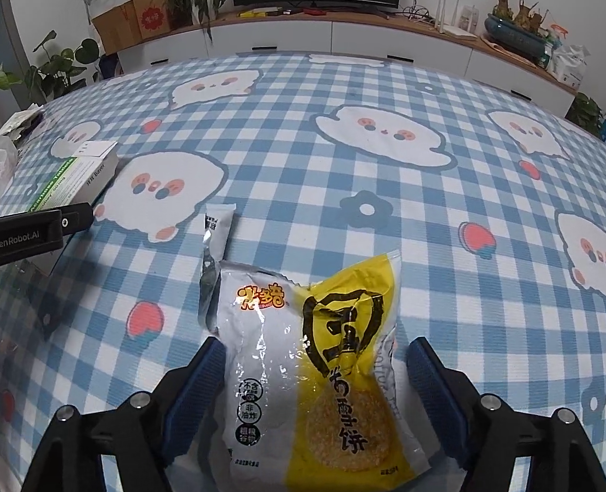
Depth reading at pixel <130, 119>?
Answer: 250 mm.
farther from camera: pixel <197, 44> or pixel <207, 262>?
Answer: Pixel <197, 44>.
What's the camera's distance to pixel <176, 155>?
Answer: 202 mm.
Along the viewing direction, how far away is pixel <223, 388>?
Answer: 111 mm.
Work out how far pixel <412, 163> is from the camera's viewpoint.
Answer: 185 mm.
